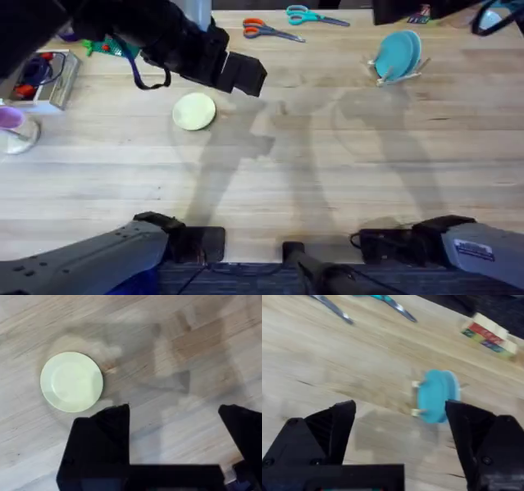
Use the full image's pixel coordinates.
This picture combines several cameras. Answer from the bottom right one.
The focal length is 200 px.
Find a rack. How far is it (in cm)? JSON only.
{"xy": [434, 397], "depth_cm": 41.0}
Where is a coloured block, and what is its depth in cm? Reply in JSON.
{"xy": [490, 332], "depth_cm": 49.6}
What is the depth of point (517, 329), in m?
1.71
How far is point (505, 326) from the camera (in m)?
1.69
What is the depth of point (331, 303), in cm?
47.5
